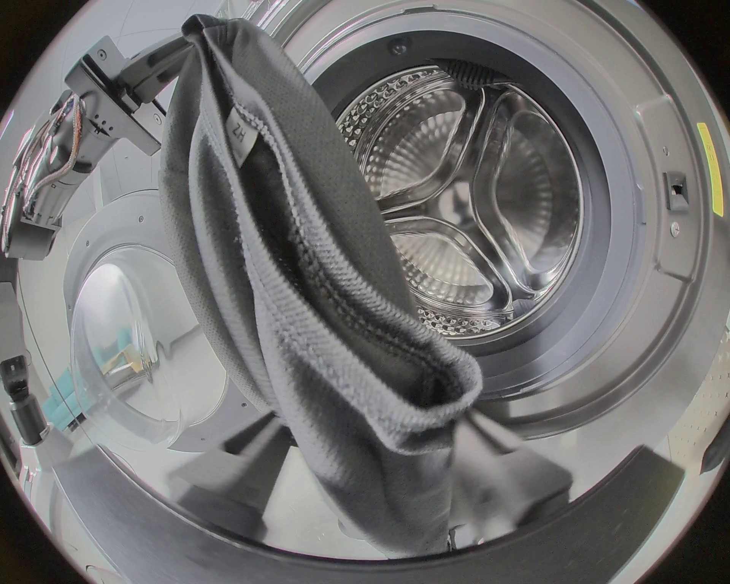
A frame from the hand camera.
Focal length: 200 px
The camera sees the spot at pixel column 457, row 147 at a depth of 12 in.
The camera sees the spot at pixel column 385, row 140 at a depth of 15 in.
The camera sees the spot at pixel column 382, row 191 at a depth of 17 in.
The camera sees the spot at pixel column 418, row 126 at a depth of 13 in.
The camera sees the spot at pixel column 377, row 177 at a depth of 17 in.
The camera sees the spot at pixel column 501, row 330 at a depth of 8 in.
